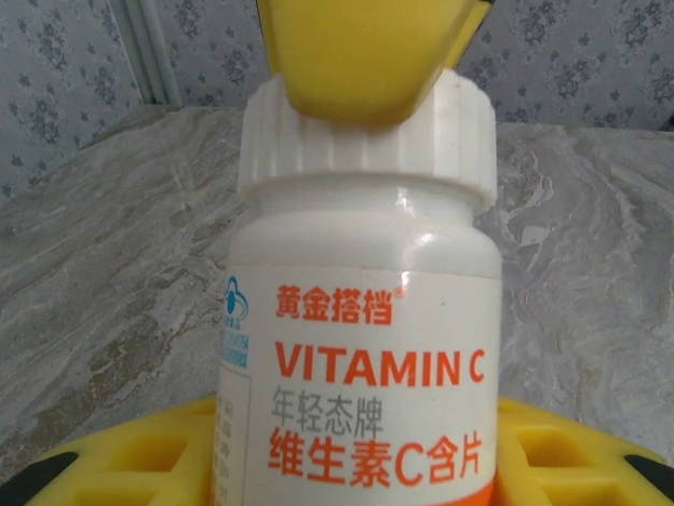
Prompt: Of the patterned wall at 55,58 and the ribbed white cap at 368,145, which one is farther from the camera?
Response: I think the patterned wall.

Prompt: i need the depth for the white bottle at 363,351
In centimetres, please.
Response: 5.0 cm, roughly.

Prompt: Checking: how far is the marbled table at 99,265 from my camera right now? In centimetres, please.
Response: Maybe 34.4 cm.

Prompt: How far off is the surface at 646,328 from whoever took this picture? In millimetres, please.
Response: About 278 mm.

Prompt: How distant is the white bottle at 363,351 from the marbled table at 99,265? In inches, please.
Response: I'd say 13.9 in.

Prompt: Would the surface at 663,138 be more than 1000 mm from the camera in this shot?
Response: No.

